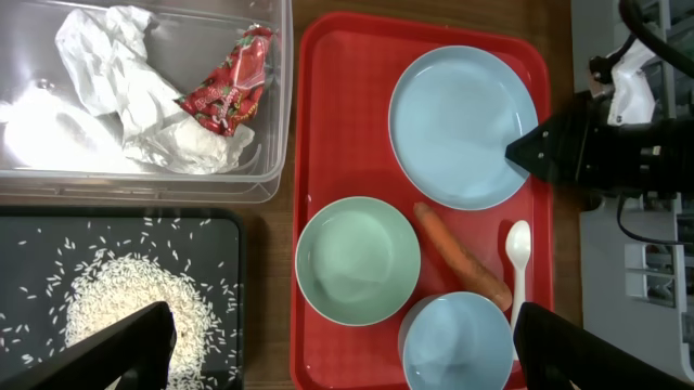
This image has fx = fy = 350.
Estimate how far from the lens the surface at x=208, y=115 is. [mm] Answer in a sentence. The surface at x=208, y=115 has a depth from the camera of 310 millimeters.
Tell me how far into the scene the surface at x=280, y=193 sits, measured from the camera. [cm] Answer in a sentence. The range from the camera to the surface at x=280, y=193 is 36.3 centimeters.
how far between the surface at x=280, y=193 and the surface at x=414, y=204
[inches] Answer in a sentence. Measured point to point, the surface at x=280, y=193 and the surface at x=414, y=204 are 5.7 inches apart.
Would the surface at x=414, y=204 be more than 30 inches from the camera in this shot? No.
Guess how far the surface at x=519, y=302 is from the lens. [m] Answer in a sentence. The camera sees the surface at x=519, y=302 at a depth of 0.396 meters.
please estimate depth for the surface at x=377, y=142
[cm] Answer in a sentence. The estimated depth of the surface at x=377, y=142 from the camera is 38.6 centimeters.
